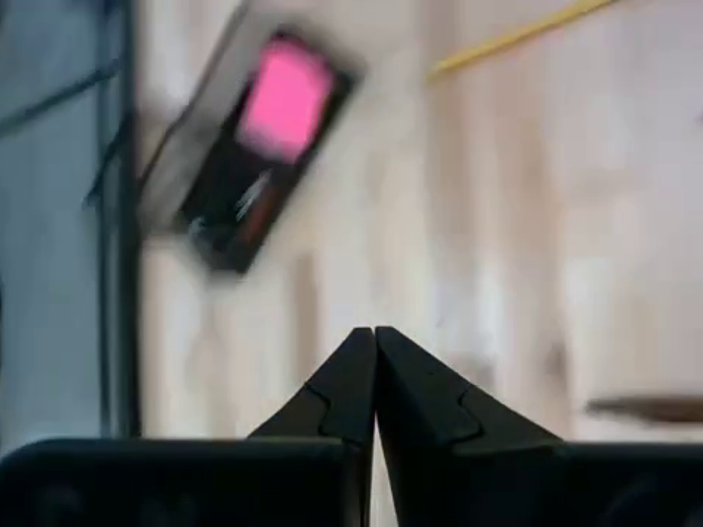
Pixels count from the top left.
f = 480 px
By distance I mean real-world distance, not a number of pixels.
Q1. How far is the spot at (x=604, y=274) away from the spot at (x=322, y=432)? A rough figure will do. Write numbers in words.
A1. eleven inches

Q2. What is the distance between the camera and the spot at (x=5, y=141)? A rough figure will do. Write numbers in words.
A2. ninety-two inches

Q3. Is the spot at (x=322, y=432) out past 6 inches from the camera?
A3. no

